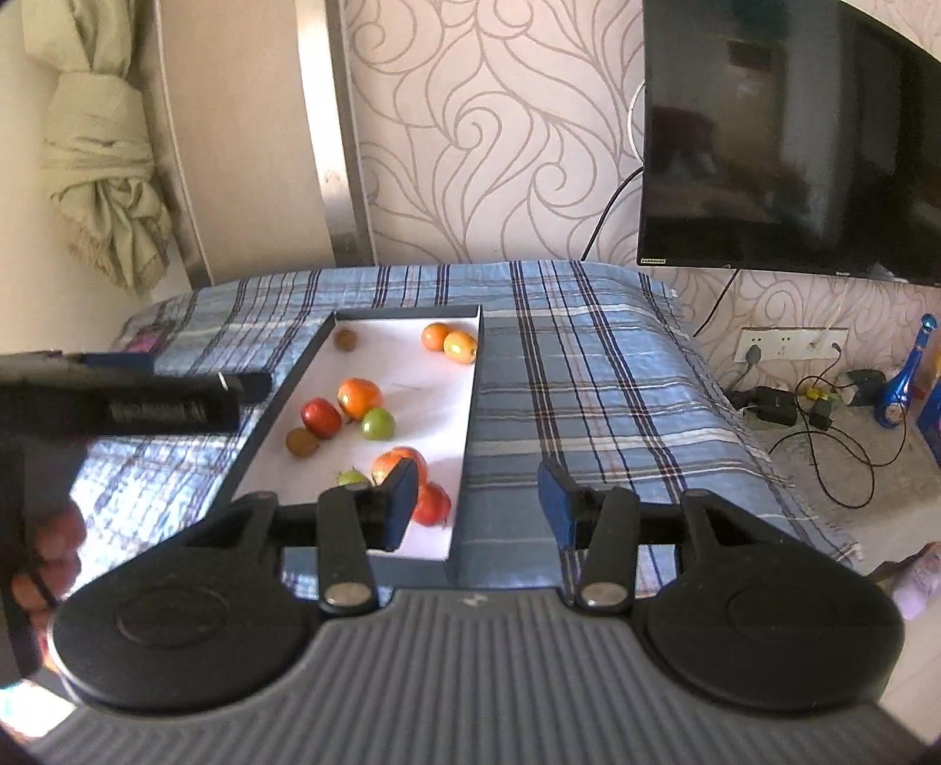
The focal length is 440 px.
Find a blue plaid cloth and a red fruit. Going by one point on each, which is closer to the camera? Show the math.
Blue plaid cloth: pixel (593, 375), depth ~ 41.7 cm
Red fruit: pixel (321, 418), depth ~ 34.8 cm
Compare the depths: 34.8 < 41.7
Closer: red fruit
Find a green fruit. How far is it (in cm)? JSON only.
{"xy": [377, 423], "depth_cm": 34.1}
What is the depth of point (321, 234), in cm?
68.8
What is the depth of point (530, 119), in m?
0.61
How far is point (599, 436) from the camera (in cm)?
34.9
